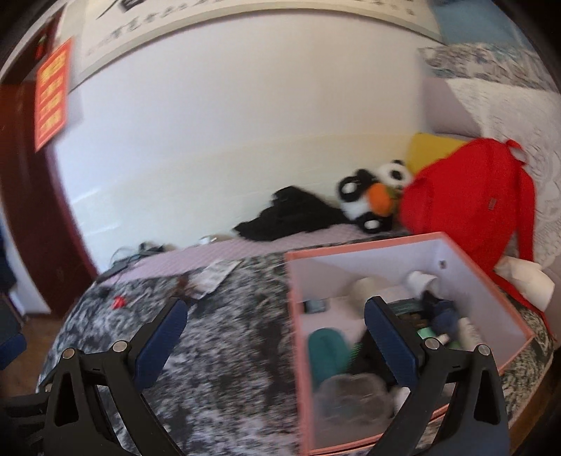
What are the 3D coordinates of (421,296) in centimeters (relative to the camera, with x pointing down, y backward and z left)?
(11.7, -34.5, -29.2)

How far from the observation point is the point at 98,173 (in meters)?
0.631

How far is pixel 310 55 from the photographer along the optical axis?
54.6cm

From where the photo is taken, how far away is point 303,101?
0.627 m

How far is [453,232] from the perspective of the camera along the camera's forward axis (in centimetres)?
37.5

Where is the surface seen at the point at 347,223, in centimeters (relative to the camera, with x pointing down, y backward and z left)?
(-4.8, -72.2, -25.5)

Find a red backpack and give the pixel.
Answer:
[470, 200]

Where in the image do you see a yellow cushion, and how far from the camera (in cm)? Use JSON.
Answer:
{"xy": [431, 149], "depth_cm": 61.2}

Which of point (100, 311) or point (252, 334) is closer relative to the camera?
point (252, 334)

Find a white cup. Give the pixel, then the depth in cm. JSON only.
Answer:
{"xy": [420, 280], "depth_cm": 36.4}

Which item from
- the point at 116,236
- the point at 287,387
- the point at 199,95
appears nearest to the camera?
the point at 287,387

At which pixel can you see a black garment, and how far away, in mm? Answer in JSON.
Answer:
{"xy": [288, 219], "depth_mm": 711}

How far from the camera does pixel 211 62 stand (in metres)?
0.529

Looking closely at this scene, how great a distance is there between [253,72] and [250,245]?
0.591 m

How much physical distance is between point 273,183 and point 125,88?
2.315ft

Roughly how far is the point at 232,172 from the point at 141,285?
48.2 cm

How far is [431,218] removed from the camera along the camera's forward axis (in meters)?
0.417

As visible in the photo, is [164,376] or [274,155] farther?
[274,155]

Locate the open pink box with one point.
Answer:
(298, 350)

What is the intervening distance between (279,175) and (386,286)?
512 millimetres

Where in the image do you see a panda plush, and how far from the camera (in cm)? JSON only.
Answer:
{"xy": [373, 198], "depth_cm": 58.8}

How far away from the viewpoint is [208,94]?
1.917ft

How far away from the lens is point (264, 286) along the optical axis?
19.49 inches
